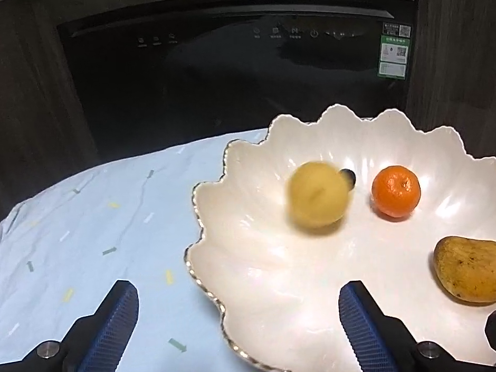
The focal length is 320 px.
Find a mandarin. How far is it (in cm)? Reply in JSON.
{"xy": [397, 190], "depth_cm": 26.1}
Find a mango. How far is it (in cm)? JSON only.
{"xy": [473, 269], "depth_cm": 18.9}
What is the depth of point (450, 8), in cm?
32.4
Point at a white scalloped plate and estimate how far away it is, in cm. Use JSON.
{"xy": [228, 317], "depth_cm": 17.3}
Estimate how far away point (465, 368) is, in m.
0.06
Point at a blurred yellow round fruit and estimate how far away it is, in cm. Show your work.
Location: (320, 202)
Opposite edges: (286, 197), (350, 197)
Size in the image = 350 - 286 = 64 px
Physical size ≈ 5.3 cm
Distance = focal length * physical size / size in the image = 320 * 5.3 / 64 = 26.5 cm
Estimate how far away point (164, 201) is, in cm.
33.7
